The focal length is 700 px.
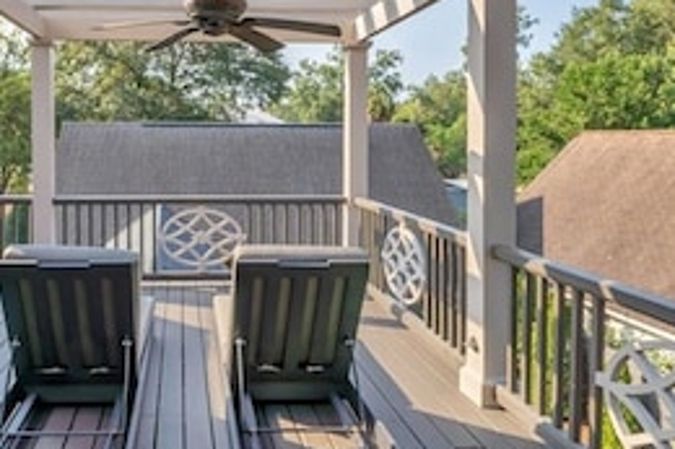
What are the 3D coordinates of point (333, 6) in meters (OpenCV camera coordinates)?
(-0.07, -2.00, 6.28)

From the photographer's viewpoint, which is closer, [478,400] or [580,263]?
[478,400]

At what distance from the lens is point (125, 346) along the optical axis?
145 inches

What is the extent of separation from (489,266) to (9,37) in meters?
19.6

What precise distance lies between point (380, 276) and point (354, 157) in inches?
49.5

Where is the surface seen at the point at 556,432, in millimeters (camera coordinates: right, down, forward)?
(1034, 1005, 3893)

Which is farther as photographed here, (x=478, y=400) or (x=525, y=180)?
(x=525, y=180)

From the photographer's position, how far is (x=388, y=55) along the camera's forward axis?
3438 cm

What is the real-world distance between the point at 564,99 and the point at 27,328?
22.2 meters

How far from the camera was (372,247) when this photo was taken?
283 inches

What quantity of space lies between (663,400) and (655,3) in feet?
95.7

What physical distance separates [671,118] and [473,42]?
1929 centimetres

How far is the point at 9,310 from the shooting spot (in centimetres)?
354

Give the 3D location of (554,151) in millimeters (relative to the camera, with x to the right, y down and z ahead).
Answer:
(6760, -2522, 24382)

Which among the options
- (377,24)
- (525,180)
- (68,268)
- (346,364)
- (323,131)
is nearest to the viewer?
(68,268)

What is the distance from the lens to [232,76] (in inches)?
1044

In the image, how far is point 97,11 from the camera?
6.02 meters

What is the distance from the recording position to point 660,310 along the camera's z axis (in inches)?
120

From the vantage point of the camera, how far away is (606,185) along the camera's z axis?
14.5 meters

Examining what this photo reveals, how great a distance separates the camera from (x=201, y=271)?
7444 millimetres

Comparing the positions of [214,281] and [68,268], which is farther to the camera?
[214,281]

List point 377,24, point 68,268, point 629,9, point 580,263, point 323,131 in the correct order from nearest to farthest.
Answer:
1. point 68,268
2. point 377,24
3. point 580,263
4. point 323,131
5. point 629,9

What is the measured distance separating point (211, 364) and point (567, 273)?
235 cm
